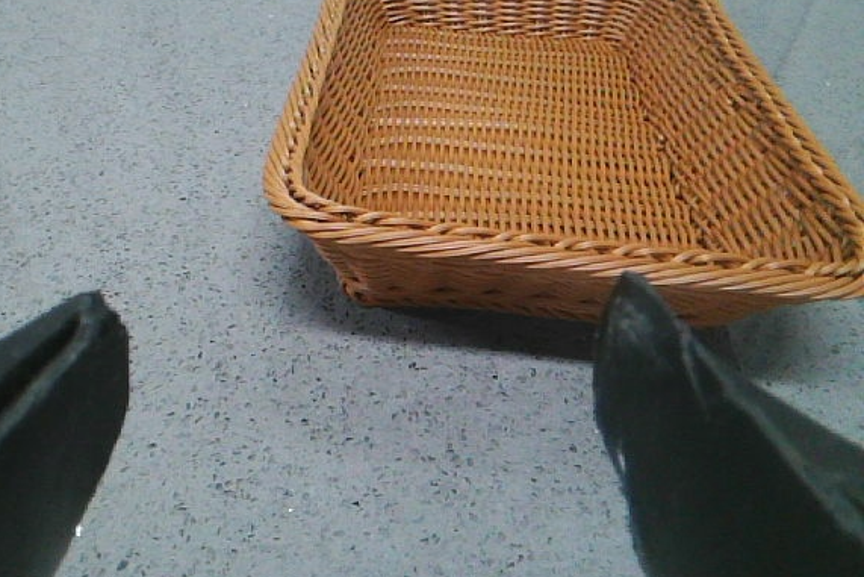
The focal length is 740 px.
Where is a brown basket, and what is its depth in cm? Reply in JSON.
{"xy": [522, 123], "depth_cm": 44.5}
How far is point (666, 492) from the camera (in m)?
0.087
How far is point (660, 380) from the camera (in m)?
0.088
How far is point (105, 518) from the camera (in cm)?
24.2
